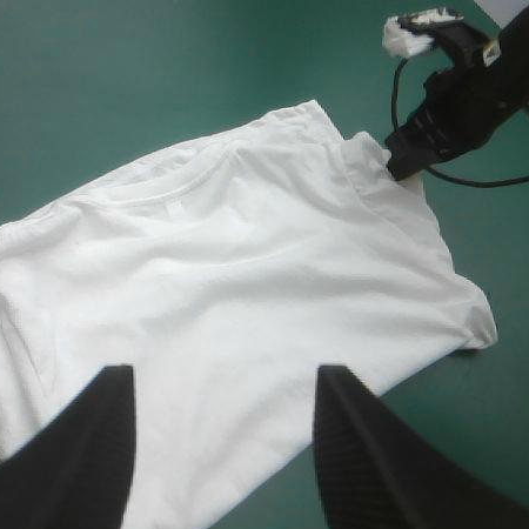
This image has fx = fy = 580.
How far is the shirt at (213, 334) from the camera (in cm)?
49.8
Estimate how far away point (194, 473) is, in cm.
43.3
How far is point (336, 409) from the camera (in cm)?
10.0
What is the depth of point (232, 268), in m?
0.512
